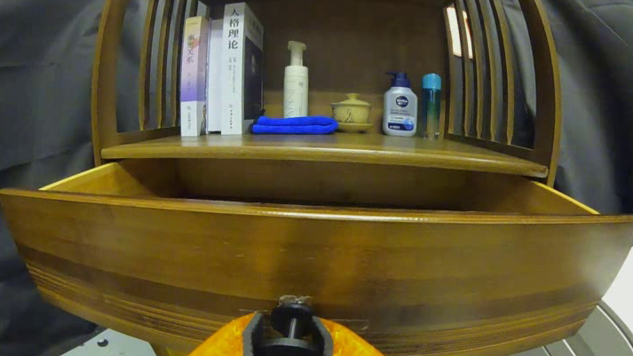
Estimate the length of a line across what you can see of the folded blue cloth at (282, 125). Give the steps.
Actual size ≈ 13.6 cm
Edge pixels: (251, 126), (337, 125)
Size in pixels = √((337 - 251)² + (126 - 125)²) = 86 px
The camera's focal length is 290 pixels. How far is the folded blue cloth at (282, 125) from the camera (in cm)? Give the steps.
Distance from the camera = focal length × actual size / size in pixels = 290 × 13.6 / 86 = 45.9 cm
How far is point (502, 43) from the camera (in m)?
0.28
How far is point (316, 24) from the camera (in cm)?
51.1
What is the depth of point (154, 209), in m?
0.14
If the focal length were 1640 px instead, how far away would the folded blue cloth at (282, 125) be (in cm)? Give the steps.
Distance from the camera = focal length × actual size / size in pixels = 1640 × 13.6 / 86 = 259.3 cm
